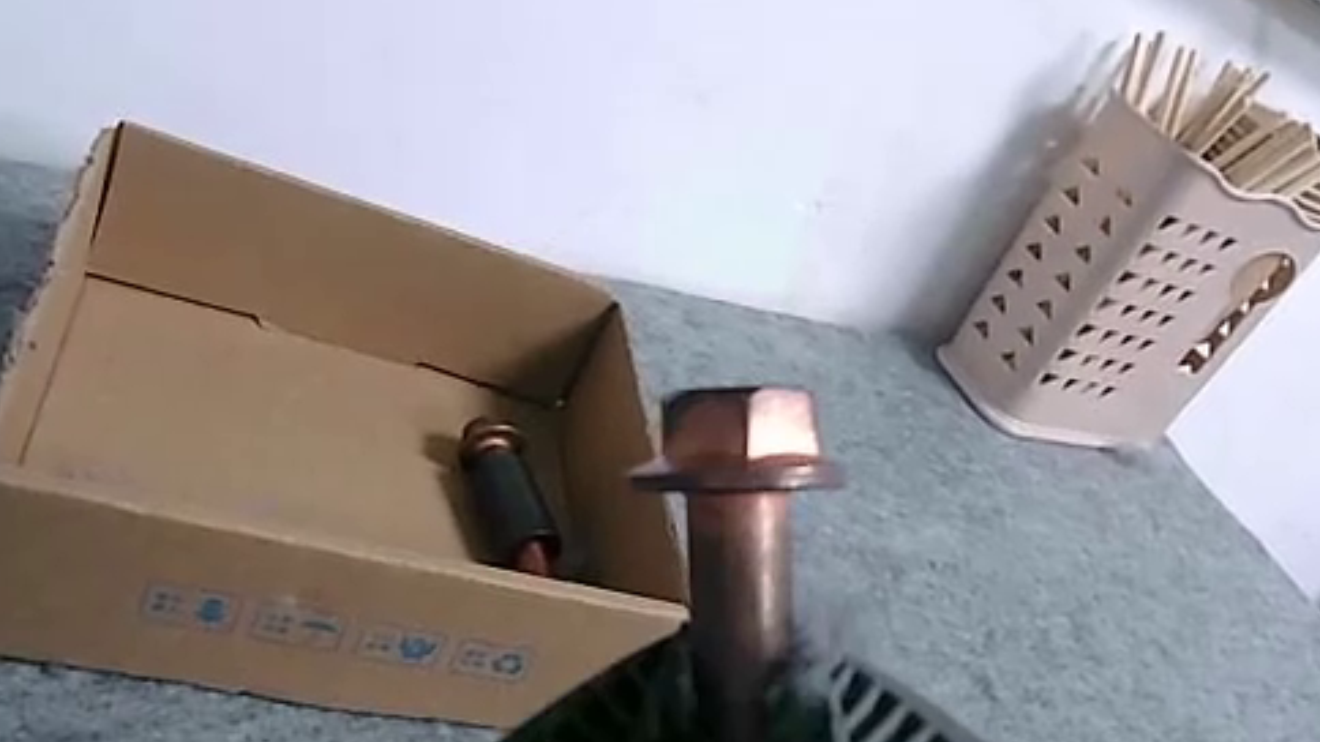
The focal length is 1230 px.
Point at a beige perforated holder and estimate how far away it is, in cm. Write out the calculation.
Location: (1141, 271)
Opposite edges: (1043, 439), (1214, 172)
Span in pixels = √((1214 − 1043)² + (439 − 172)²) = 317 px
True span ≈ 15.4 cm
Distance from the camera = focal length × true span ÷ span in pixels = 1230 × 15.4 ÷ 317 = 59.8 cm
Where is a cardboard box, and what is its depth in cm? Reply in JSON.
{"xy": [255, 355], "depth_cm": 37.3}
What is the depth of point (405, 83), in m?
0.436
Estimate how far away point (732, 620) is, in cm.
11.4
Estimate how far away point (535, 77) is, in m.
0.458
